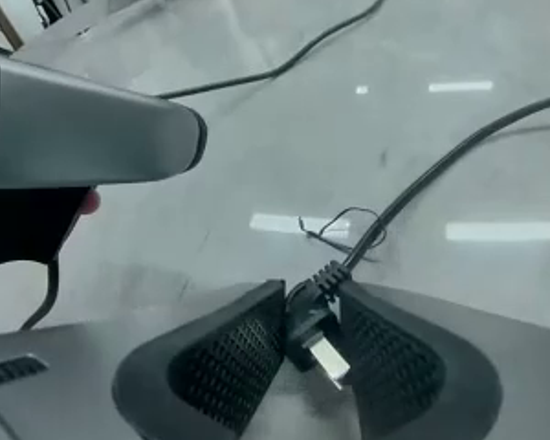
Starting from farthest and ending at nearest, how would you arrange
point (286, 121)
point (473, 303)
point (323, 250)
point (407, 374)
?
1. point (286, 121)
2. point (323, 250)
3. point (473, 303)
4. point (407, 374)

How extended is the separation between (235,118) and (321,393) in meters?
0.21

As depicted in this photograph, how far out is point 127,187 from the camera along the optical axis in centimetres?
23.7

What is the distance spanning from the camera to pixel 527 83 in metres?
0.13

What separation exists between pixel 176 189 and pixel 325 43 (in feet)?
0.72

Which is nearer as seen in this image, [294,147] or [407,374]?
[407,374]

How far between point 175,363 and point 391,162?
0.467ft

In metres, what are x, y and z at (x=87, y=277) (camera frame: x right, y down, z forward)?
(-0.139, 0.048, 0.197)

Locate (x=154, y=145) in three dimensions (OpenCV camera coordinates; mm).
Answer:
(-35, -20, 76)

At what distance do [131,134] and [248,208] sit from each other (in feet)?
0.36

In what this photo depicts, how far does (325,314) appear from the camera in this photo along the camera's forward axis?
0.353 ft

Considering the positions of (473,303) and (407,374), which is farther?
(473,303)

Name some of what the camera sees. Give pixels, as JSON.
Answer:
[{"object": "cable", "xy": [525, 112]}]

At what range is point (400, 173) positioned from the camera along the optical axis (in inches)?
5.72

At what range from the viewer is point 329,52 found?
24.4 centimetres

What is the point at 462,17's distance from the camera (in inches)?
7.87

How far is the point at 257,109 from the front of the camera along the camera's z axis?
0.754 feet

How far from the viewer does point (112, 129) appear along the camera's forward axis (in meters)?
0.07
